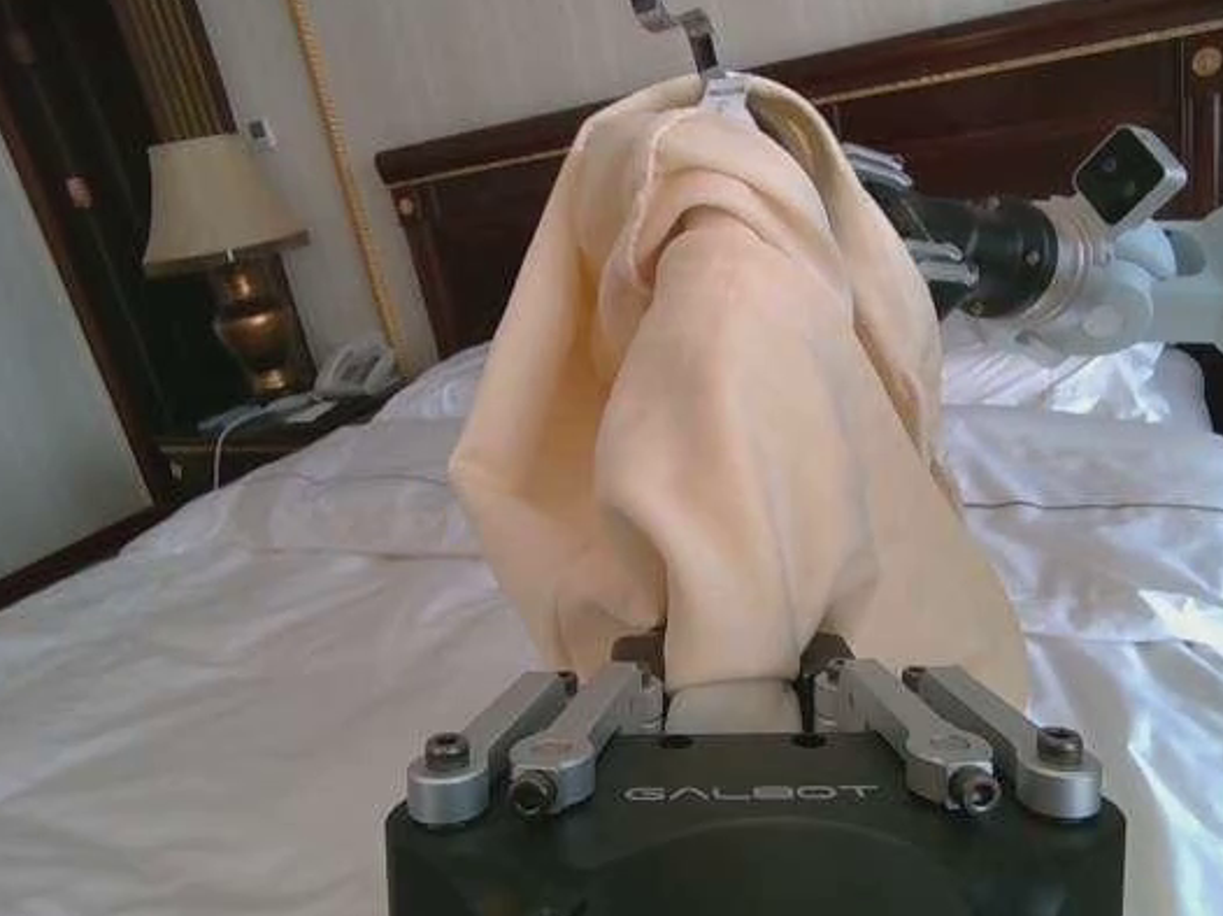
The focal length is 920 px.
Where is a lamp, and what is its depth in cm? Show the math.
Pixel: (222, 222)
Opposite edges: (221, 135), (229, 349)
Size in pixels = sqrt((229 - 221)^2 + (349 - 135)^2) = 214 px
Actual size: about 57.7 cm
Distance = focal length * actual size / size in pixels = 920 * 57.7 / 214 = 248.1 cm
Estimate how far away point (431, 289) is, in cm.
248.3
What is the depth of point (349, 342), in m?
2.581
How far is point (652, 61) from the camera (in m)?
2.032
